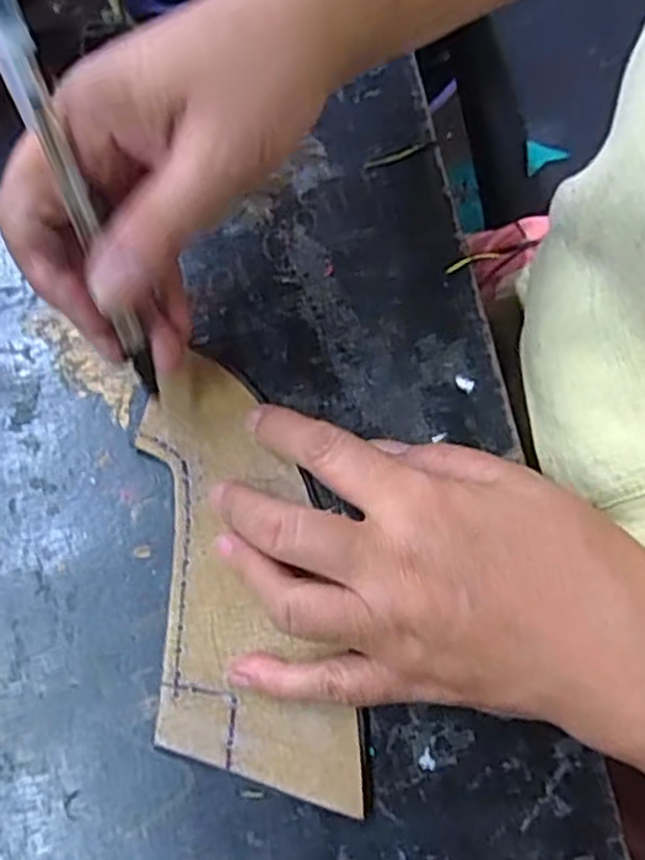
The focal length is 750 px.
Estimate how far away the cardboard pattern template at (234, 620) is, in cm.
28.3
